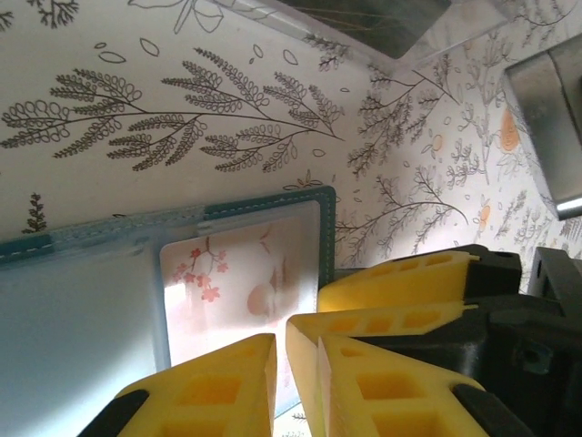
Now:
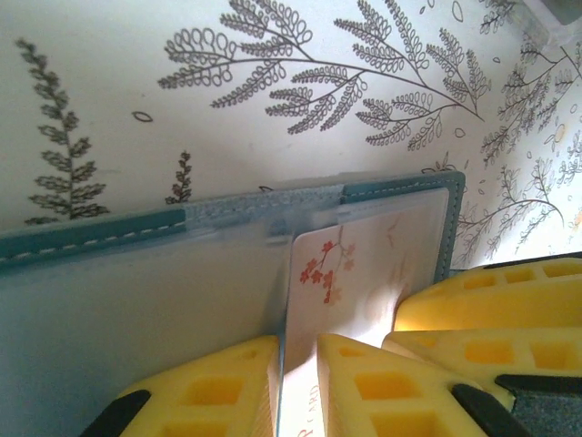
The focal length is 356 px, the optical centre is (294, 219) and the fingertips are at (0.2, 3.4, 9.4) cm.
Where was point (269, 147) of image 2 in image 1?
[117, 183]
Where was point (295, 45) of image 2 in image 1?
[126, 102]
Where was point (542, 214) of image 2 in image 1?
[438, 213]
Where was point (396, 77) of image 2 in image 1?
[237, 115]
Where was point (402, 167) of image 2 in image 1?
[261, 187]
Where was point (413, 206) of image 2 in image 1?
[281, 217]
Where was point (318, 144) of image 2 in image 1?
[166, 176]
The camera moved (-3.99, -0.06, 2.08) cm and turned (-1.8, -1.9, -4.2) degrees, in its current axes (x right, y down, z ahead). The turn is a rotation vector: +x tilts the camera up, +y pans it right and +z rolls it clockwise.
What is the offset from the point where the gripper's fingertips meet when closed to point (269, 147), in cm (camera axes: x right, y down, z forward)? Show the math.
Same point in image 1: (117, 183)
Lens distortion: small
With the camera's turn undone = (117, 183) rotated by (1.8, 1.9, 4.2) degrees = (134, 160)
Shift in x = 134 − 269 = -135 px
Pixels from centre = 134 − 294 = -160 px
Depth = (focal length × move right − pixels from centre × move ahead) / shift = (356 × (-3.99) − (-160) × 2.08) / (-135) = (-1420.44 − (-332.8)) / (-135) = -1087.64 / (-135) = 8.1 cm
Right of the camera = (x − centre x) × depth / focal length = (269 − 294) × 8.1 / 356 = -0.6 cm
Down from the camera = (y − centre y) × depth / focal length = (147 − 219) × 8.1 / 356 = -1.6 cm
Offset = (right, down, depth) − fingertips = (-0.6, -1.6, 8.1) − (0.2, 3.4, 9.4) = (-0.8, -5.0, -1.3) cm
Would the fingertips close on that exact spot? no
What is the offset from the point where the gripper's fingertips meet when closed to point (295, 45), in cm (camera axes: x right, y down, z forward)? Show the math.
Same point in image 1: (126, 102)
Lens distortion: small
With the camera's turn undone = (126, 102) rotated by (1.8, 1.9, 4.2) degrees = (148, 80)
Shift in x = 148 − 295 = -147 px
Pixels from centre = 148 − 294 = -146 px
Depth = (focal length × move right − pixels from centre × move ahead) / shift = (356 × (-3.99) − (-146) × 2.08) / (-147) = (-1420.44 − (-303.68)) / (-147) = -1116.76 / (-147) = 7.6 cm
Right of the camera = (x − centre x) × depth / focal length = (295 − 294) × 7.6 / 356 = 0.0 cm
Down from the camera = (y − centre y) × depth / focal length = (45 − 219) × 7.6 / 356 = -3.7 cm
Offset = (right, down, depth) − fingertips = (0.0, -3.7, 7.6) − (0.2, 3.4, 9.4) = (-0.2, -7.1, -1.8) cm
Would the fingertips close on that exact spot? no
